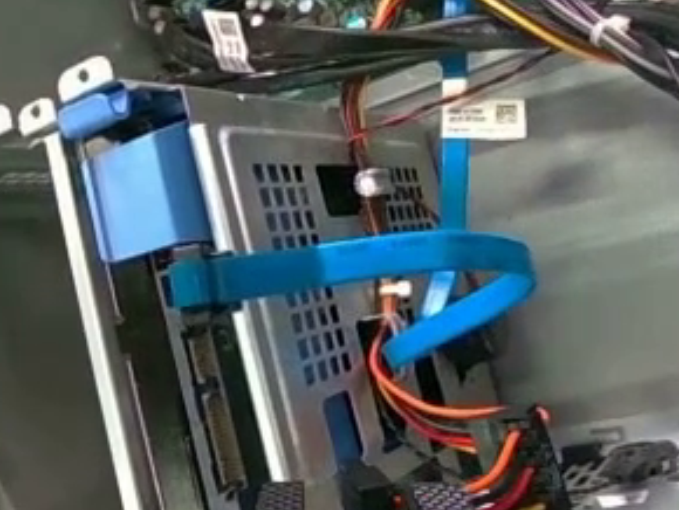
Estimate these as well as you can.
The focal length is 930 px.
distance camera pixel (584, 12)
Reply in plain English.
Seen from the camera, pixel (584, 12) lies at a depth of 24.6 centimetres.
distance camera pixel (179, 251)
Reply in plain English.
Seen from the camera, pixel (179, 251) lies at a depth of 21.6 centimetres.
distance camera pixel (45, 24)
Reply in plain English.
Seen from the camera, pixel (45, 24) lies at a depth of 31.1 centimetres.
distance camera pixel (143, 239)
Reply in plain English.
Seen from the camera, pixel (143, 239) lies at a depth of 21.4 centimetres.
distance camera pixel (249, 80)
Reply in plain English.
Seen from the camera, pixel (249, 80) lies at a depth of 29.2 centimetres.
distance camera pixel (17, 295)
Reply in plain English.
Seen from the camera, pixel (17, 295) lies at a depth of 28.3 centimetres.
